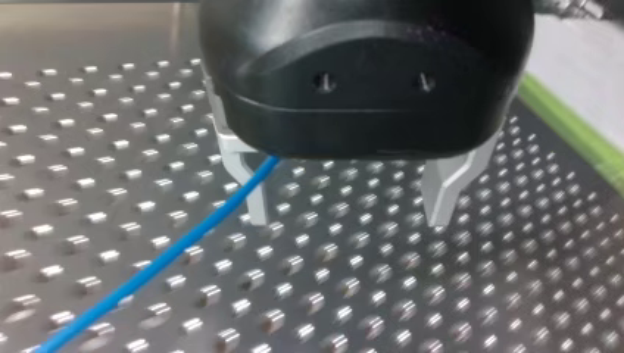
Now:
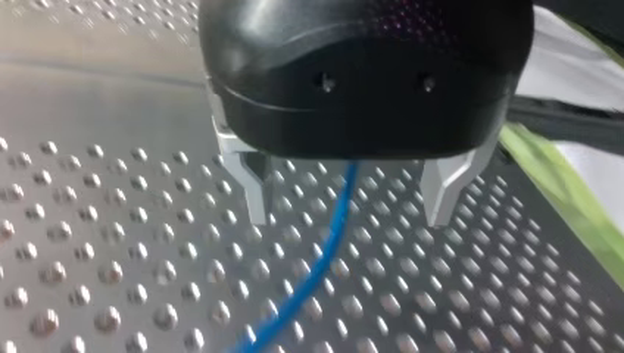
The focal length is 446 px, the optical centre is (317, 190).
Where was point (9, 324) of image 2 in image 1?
[138, 193]
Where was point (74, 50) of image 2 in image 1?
out of view
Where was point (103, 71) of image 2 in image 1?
out of view
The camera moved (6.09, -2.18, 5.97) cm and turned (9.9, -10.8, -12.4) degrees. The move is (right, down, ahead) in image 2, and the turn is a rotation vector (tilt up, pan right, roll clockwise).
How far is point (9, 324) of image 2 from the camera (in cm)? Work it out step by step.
Same point in image 1: (138, 193)
Lens distortion: small
With the camera's turn undone = (138, 193) rotated by (-9.9, 10.8, 12.4) degrees = (223, 240)
Disparity in x = 223 − 9 = 214 px
Pixels from centre = 223 − 317 = -94 px
Depth = (focal length × move right − pixels from centre × move ahead) ÷ disparity = (446 × 6.09 − (-94) × 5.97) ÷ 214 = (2716.14 − (-561.18)) ÷ 214 = 3277.32 ÷ 214 = 15.3 cm
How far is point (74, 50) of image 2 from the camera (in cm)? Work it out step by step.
Same point in image 1: out of view, so can't triangulate
Depth by eye ≈ 27.1 cm
